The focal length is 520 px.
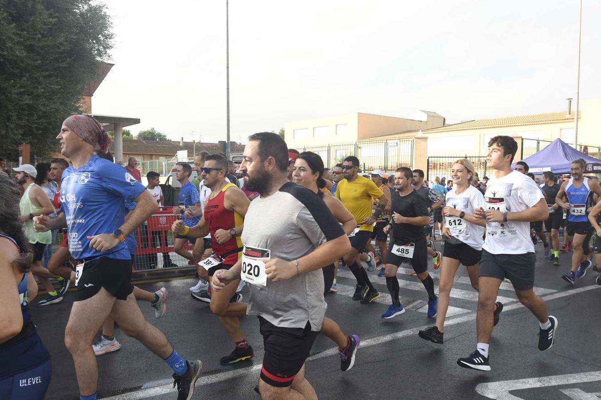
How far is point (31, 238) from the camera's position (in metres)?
7.13

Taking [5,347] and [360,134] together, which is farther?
[360,134]

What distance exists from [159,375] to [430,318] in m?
3.48

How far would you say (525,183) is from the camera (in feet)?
15.9

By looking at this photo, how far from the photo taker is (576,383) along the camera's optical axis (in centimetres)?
439

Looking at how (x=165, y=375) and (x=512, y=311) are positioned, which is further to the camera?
(x=512, y=311)

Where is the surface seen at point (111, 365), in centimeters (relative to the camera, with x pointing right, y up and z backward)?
(-180, -159, -479)

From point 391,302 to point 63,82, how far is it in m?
12.5

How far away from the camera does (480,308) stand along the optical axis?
471cm

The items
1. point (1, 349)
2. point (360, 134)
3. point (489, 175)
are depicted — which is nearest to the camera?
point (1, 349)

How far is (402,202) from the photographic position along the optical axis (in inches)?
270

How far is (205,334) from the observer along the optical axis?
5.75 m

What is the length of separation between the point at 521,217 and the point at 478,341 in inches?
46.7

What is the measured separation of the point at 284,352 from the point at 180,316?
415cm

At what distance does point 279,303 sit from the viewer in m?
2.80

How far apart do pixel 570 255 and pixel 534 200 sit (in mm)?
8489

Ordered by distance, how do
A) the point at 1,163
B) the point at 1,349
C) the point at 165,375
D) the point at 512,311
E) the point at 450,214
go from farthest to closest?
the point at 1,163, the point at 512,311, the point at 450,214, the point at 165,375, the point at 1,349

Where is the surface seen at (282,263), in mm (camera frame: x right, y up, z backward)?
(-93, -322, -2581)

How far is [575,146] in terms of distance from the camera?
28412mm

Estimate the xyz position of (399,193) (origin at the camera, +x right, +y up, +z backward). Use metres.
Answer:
(1.33, 0.08, -6.97)

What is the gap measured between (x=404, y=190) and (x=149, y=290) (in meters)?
4.35

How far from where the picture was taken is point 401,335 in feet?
18.9

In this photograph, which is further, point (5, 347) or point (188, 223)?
point (188, 223)
